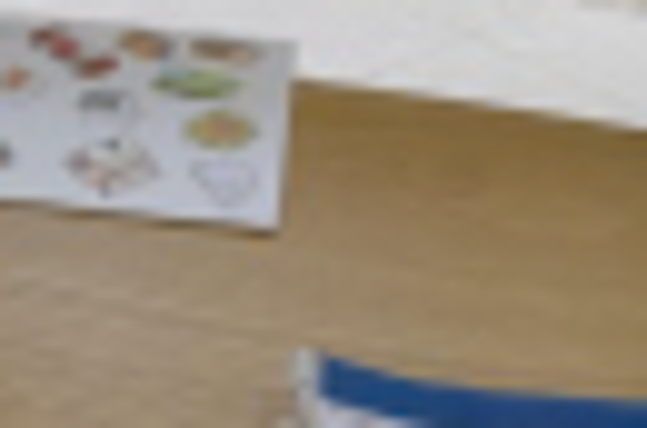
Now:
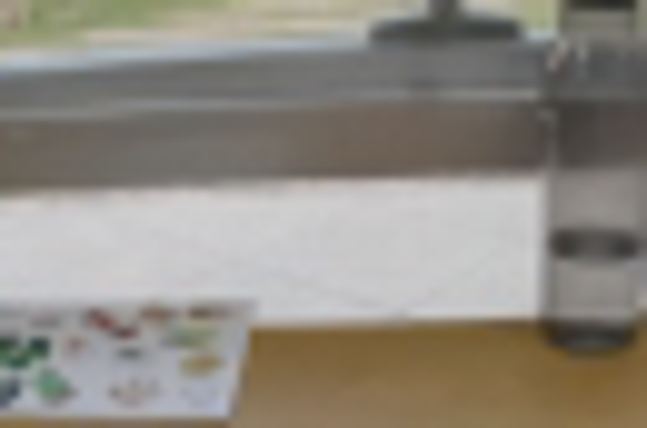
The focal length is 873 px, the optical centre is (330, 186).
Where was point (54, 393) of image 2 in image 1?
out of view
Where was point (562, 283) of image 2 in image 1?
out of view
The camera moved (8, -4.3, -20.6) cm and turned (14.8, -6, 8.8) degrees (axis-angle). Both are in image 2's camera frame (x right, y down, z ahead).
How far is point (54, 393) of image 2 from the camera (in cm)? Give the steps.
Match in image 1: out of view, so can't triangulate
Estimated depth: about 53.2 cm
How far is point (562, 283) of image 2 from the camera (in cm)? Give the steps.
Match in image 1: out of view, so can't triangulate
Estimated depth: about 53.0 cm
